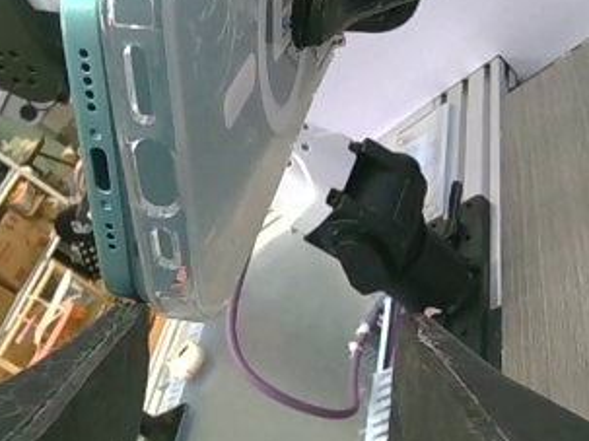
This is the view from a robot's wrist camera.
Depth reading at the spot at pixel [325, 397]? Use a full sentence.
The z-distance from the camera to the spot at pixel [325, 397] is 673 mm.
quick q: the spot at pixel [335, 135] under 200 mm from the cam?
no
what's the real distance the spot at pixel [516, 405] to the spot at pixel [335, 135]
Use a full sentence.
The straight-line distance between the spot at pixel [516, 405] and the spot at pixel [335, 135] is 456 mm.
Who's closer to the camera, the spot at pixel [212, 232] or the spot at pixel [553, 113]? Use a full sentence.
Looking at the spot at pixel [212, 232] and the spot at pixel [553, 113], what sits nearer the lens is the spot at pixel [212, 232].
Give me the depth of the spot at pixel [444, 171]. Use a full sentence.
The estimated depth of the spot at pixel [444, 171] from the camera is 743 mm.
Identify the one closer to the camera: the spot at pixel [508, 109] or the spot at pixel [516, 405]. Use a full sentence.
Looking at the spot at pixel [508, 109] and the spot at pixel [516, 405], what sits nearer the lens is the spot at pixel [516, 405].
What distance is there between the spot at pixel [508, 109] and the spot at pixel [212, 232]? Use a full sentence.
distance from the spot at pixel [508, 109] to the spot at pixel [212, 232] is roughly 639 mm
